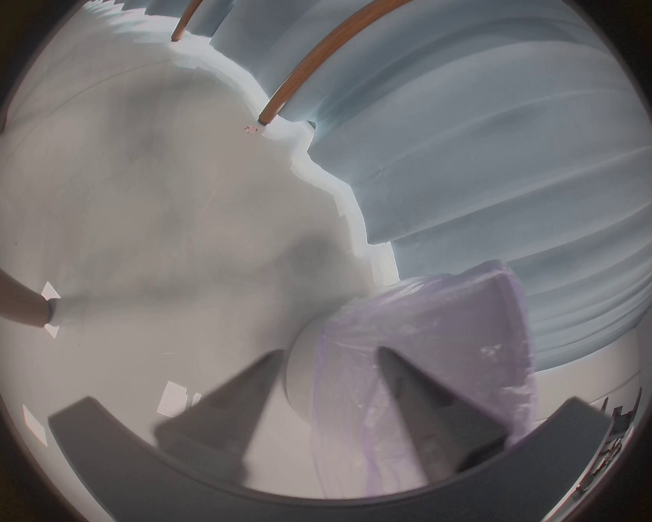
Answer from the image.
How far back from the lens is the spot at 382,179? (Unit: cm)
36 cm or so.

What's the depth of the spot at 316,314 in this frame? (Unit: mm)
The depth is 273 mm.

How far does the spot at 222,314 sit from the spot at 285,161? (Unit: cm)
I'd say 29 cm.

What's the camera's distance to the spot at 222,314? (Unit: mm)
Somewhere near 172 mm.

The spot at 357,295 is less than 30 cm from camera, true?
No

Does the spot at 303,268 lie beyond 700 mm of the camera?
No

